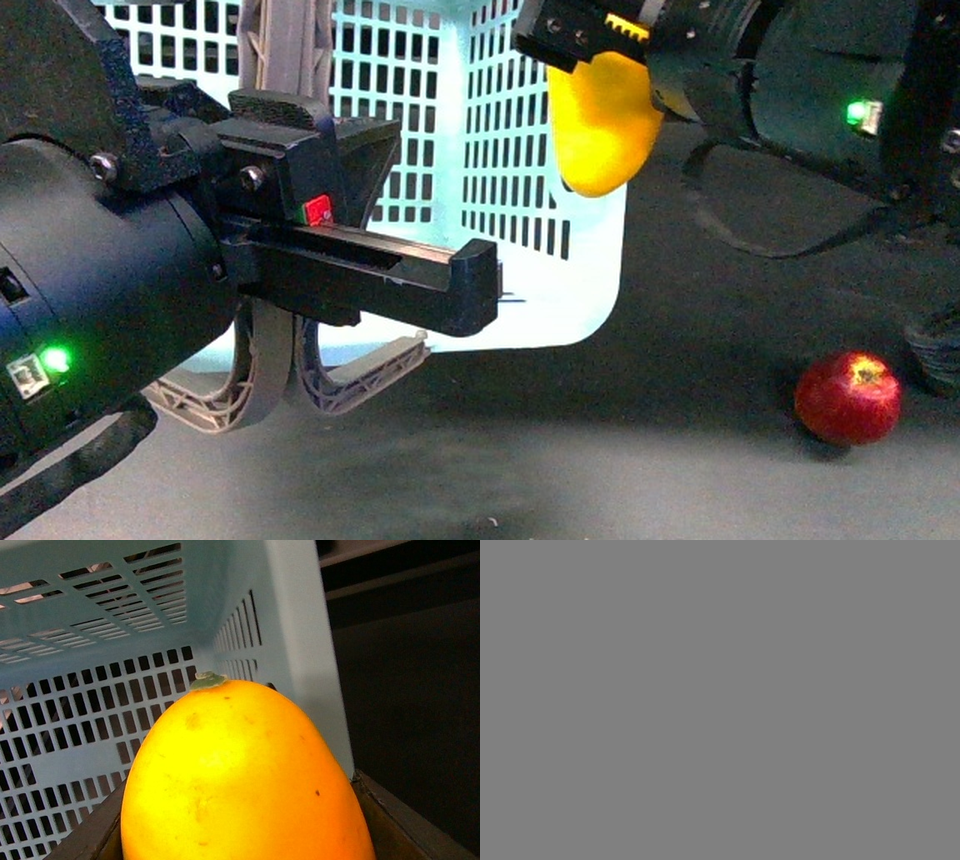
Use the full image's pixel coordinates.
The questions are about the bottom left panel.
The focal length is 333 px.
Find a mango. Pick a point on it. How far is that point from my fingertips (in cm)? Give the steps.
Where the fingertips would meet: at (240, 778), depth ≈ 10.0 cm
Mango: at (247, 801), depth ≈ 6.4 cm
Forward = object depth - fingertip depth = 6.4 - 10.0 = -3.6 cm
Right of the fingertips ≈ -0.1 cm
Down from the fingertips ≈ -0.4 cm
Straight-line distance = √(forward² + right² + down²) = √((-3.6)² + (-0.1)² + (-0.4)²) = 3.6 cm
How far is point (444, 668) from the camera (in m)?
0.465
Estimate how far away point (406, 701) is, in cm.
46.3
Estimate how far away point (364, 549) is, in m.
0.593
